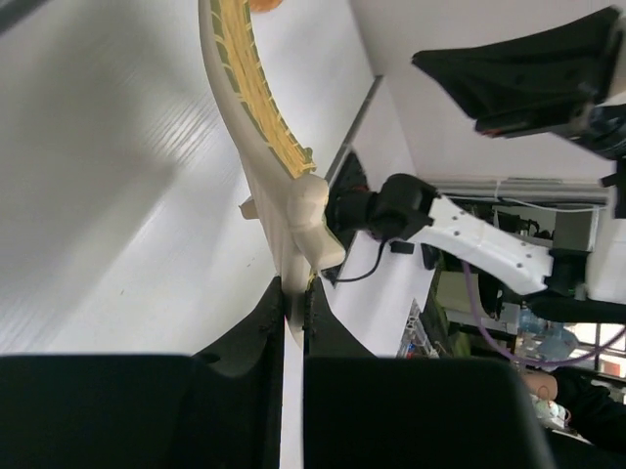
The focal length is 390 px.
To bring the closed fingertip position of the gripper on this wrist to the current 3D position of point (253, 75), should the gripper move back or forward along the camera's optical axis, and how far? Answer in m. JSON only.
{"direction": "back", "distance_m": 0.031}

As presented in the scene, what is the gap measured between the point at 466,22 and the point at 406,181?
279 millimetres

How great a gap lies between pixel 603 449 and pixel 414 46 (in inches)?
38.72

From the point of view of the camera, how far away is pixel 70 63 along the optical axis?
0.284 m

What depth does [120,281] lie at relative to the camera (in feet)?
1.088

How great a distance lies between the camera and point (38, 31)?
0.869ft

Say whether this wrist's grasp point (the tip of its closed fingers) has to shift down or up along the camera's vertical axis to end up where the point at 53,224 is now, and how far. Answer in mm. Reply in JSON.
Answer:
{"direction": "up", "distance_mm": 27}

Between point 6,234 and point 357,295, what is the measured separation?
555 millimetres

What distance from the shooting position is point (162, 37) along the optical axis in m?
0.344

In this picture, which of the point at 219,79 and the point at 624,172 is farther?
the point at 624,172

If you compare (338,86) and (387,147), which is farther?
(387,147)

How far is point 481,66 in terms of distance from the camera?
286 mm

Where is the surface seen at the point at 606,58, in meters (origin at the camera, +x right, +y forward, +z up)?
(0.192, 0.249, 0.118)

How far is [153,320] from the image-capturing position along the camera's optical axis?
36.2 cm

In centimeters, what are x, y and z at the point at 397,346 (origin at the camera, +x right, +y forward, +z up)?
(20.4, 92.5, -26.1)

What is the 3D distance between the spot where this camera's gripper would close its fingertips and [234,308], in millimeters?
323

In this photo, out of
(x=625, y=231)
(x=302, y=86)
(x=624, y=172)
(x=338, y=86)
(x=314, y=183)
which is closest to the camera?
(x=314, y=183)

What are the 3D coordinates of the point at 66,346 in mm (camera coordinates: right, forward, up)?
(-194, 298, -85)

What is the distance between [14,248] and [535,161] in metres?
0.838

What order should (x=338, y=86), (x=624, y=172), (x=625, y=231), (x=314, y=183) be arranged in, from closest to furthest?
(x=314, y=183), (x=624, y=172), (x=625, y=231), (x=338, y=86)

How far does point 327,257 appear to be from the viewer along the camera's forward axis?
10.4 centimetres

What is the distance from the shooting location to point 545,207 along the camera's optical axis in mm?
799

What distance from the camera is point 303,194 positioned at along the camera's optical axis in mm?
99

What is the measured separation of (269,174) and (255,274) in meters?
0.381

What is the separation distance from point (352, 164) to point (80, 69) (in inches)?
16.75

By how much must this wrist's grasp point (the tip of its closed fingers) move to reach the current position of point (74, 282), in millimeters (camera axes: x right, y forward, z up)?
(-182, 151, -19)

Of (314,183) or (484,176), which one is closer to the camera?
(314,183)
